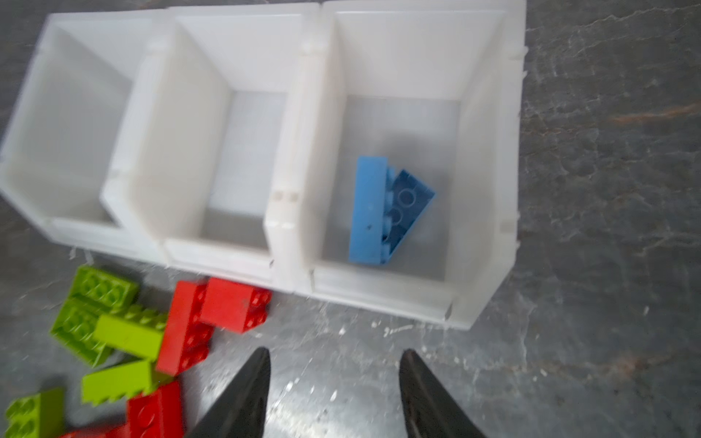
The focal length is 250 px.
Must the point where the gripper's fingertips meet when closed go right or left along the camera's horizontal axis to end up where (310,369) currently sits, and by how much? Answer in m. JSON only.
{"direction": "left", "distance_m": 0.020}

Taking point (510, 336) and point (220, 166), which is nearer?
point (510, 336)

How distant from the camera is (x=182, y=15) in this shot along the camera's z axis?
179mm

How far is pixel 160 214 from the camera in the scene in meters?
0.19

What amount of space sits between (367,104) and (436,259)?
140 mm

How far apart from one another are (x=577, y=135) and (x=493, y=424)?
0.21 m

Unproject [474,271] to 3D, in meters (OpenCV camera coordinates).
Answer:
(0.075, 0.027, 0.134)

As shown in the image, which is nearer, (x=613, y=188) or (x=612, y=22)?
(x=613, y=188)

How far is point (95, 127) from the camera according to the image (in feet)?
0.79

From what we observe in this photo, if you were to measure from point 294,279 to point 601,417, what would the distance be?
22.2 centimetres

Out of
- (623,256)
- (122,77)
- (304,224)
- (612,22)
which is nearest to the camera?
(304,224)

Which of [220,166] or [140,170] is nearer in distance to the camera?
[140,170]

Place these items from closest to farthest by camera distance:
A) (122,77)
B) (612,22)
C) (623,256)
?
(623,256)
(612,22)
(122,77)

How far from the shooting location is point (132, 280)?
0.24 metres

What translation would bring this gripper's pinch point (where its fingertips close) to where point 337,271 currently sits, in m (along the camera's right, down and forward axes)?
(0.001, -0.018, 0.068)

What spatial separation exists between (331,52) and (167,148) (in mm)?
137

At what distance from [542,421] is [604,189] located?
0.533 feet

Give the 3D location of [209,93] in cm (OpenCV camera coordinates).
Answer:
(-11.4, -10.5, 22.0)

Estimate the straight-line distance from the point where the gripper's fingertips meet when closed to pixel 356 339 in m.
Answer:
0.11

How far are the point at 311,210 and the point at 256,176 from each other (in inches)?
3.91

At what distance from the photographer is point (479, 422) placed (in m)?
0.17

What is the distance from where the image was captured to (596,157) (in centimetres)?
18.9

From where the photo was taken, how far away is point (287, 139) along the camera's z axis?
14.4 centimetres

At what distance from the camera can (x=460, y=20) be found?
14.7 cm

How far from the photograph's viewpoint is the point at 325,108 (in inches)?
6.41

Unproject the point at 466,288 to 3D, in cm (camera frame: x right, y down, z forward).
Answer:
(7.4, 3.8, 14.1)

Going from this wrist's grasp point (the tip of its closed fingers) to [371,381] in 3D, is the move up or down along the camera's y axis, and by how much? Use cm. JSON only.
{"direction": "down", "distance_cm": 6.7}
